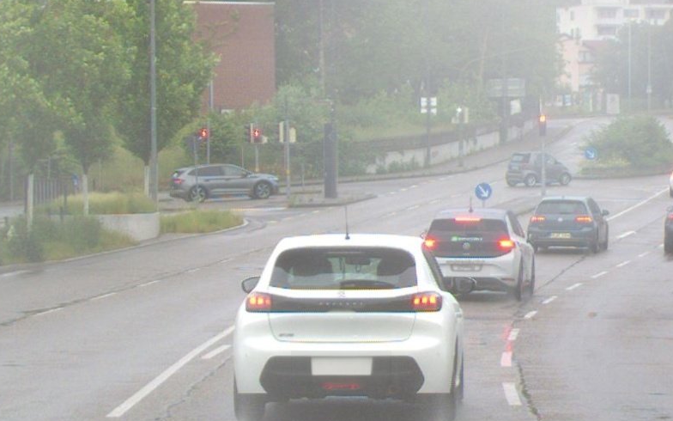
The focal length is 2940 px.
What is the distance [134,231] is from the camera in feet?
250

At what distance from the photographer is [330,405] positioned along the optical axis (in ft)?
70.4

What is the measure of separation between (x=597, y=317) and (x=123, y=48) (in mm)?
44686

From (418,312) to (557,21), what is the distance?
11.3 m

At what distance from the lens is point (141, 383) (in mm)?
27194

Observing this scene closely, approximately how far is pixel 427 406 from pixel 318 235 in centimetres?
172

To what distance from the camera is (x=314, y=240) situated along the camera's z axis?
2262cm

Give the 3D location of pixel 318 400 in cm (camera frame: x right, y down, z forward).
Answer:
(-14, 142, 2216)

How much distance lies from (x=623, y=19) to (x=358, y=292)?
11.5 meters

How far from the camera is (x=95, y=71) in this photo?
70514 mm

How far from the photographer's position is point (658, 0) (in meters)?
32.3

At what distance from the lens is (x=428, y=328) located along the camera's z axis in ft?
70.3

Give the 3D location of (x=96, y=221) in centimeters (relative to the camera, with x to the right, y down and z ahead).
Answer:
(-579, 26, 7110)

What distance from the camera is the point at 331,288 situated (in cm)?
2162

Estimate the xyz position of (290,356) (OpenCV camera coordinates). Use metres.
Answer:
(-0.34, 1.05, 21.46)

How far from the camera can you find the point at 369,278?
21496 millimetres
